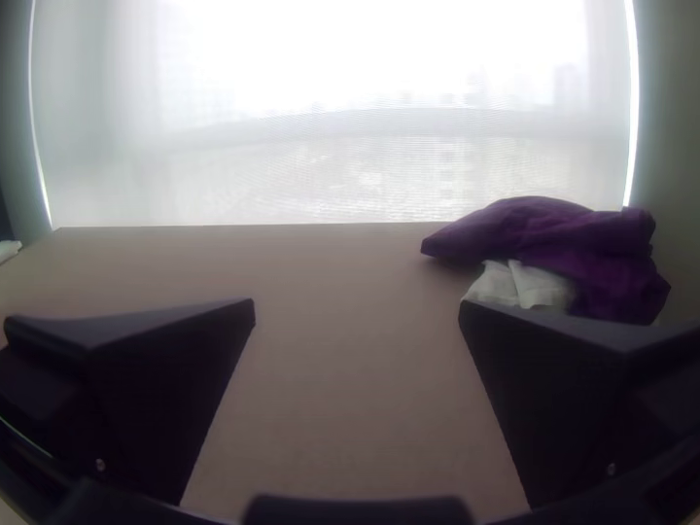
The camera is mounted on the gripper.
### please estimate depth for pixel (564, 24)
0.462 m

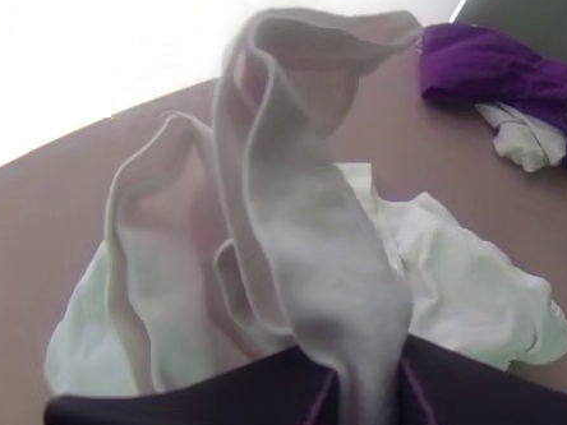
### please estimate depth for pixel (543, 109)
0.500 m

